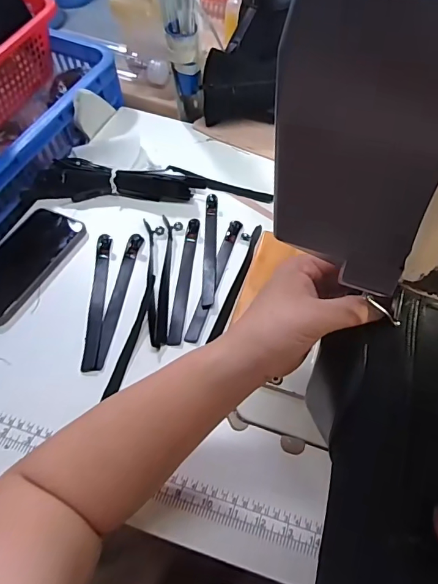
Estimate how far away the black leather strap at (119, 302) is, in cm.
50.1
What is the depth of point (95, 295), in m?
0.492
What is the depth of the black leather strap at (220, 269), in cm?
53.1
